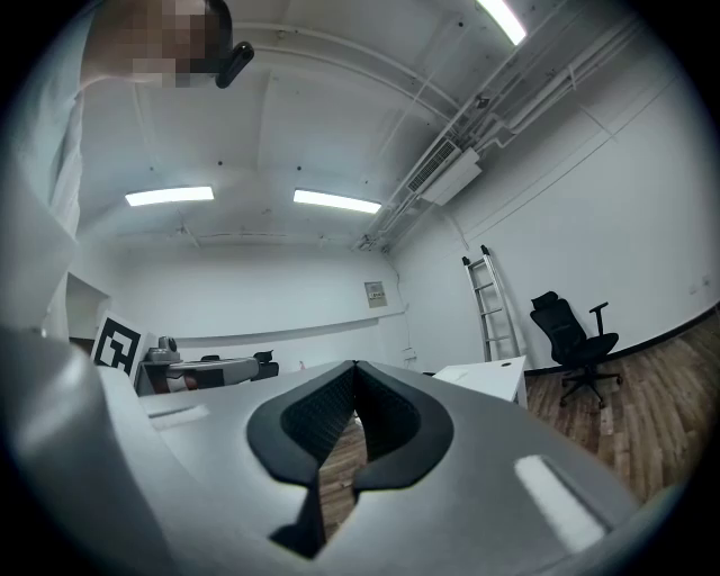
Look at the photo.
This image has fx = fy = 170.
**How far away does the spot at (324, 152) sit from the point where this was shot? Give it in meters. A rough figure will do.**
1.8 m.

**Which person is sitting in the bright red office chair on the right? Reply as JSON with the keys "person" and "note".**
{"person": null, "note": "The office chair on the right is black, not red, and nobody is sitting in it."}

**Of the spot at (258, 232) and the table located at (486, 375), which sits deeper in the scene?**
The spot at (258, 232).

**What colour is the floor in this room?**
Brown, with a wood look

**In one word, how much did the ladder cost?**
Unknown

